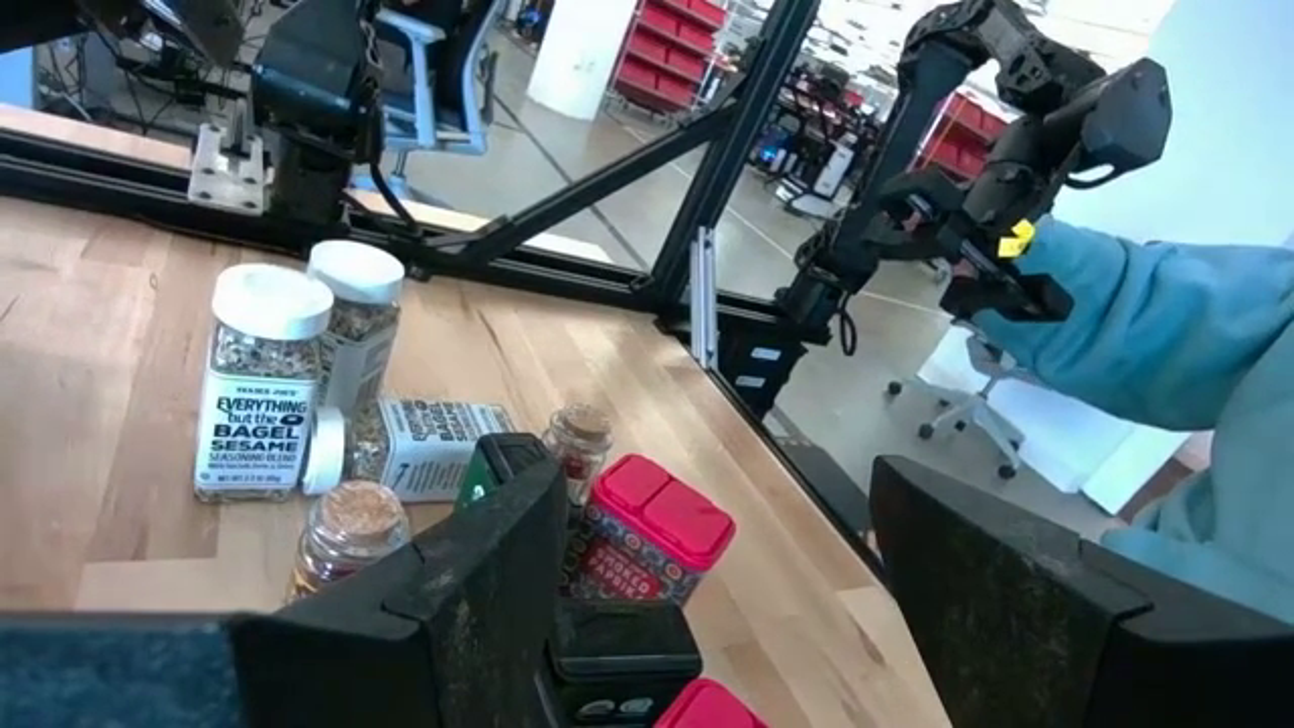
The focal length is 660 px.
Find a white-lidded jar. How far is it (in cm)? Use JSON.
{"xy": [271, 304], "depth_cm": 27.2}
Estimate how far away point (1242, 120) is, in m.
2.317
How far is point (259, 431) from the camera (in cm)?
29.2
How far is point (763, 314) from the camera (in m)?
0.847
